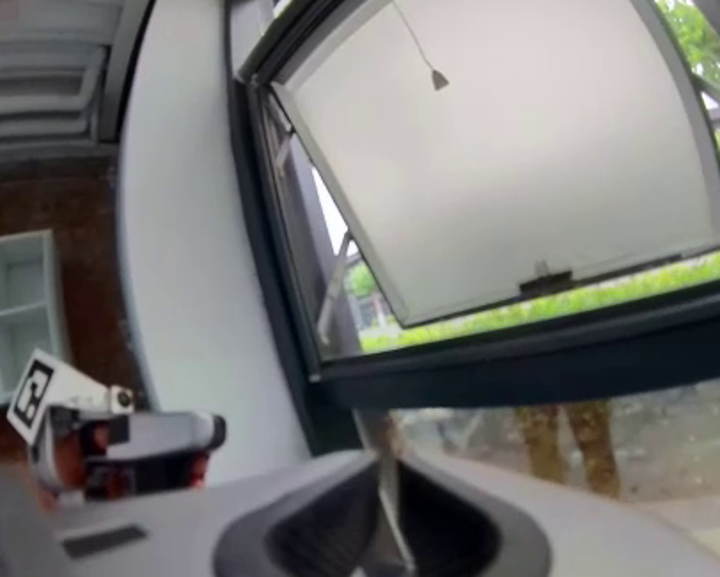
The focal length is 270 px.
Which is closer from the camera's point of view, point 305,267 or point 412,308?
point 305,267

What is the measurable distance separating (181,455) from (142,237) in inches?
17.17

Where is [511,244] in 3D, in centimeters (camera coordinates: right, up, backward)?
(32.6, 10.3, -52.8)

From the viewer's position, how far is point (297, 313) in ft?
1.745

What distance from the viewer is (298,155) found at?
2.316 ft

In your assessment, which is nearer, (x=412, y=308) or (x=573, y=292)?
(x=573, y=292)

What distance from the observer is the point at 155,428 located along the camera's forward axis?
0.448ft

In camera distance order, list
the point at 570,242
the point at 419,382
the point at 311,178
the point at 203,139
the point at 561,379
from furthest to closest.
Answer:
the point at 311,178
the point at 203,139
the point at 570,242
the point at 419,382
the point at 561,379

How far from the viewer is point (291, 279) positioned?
53.3 centimetres

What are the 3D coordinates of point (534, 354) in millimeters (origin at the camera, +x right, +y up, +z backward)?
(194, -69, -254)

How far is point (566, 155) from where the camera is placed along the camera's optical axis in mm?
406

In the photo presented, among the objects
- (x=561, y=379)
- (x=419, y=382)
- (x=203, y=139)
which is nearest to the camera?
(x=561, y=379)

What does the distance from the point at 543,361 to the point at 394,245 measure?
0.505m

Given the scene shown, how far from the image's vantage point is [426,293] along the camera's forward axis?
0.704 meters

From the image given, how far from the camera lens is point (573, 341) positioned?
0.224m

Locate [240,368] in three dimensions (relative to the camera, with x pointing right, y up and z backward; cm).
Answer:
(-23.3, -14.9, -48.1)

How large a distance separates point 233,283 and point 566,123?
719mm

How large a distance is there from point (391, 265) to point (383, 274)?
0.031 metres

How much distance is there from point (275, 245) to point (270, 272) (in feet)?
0.188

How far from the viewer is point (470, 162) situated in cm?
51.8

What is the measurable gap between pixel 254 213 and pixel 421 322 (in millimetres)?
488

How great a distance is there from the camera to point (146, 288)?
0.402 metres

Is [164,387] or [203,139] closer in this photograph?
[164,387]
